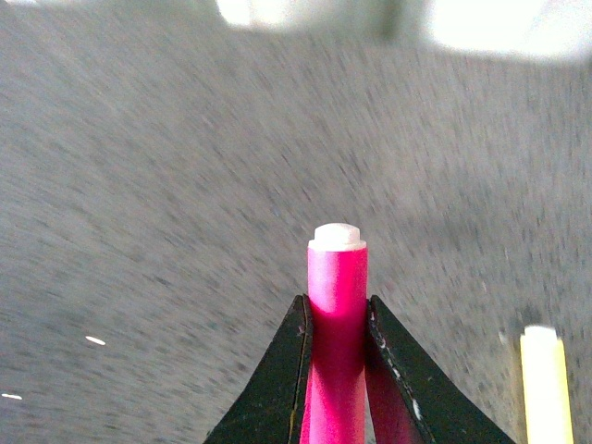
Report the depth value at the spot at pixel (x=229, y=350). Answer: About 169 mm.
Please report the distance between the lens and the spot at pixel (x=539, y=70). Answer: About 195 mm.
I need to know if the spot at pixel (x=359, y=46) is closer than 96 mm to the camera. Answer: No.
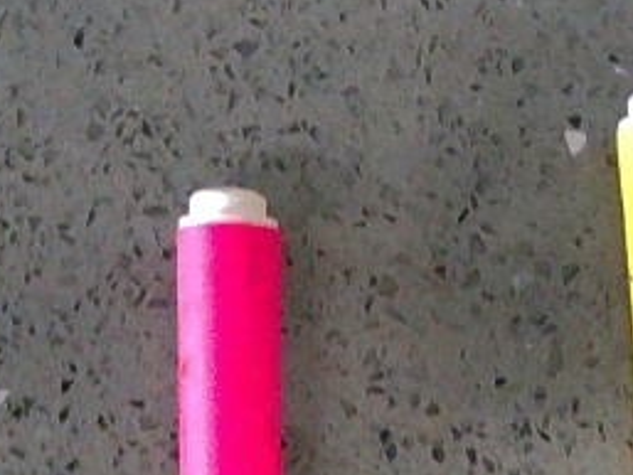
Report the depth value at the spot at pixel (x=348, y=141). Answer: About 155 mm.
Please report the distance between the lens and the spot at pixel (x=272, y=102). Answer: About 157 mm.
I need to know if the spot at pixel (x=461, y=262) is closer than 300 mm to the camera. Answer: Yes.
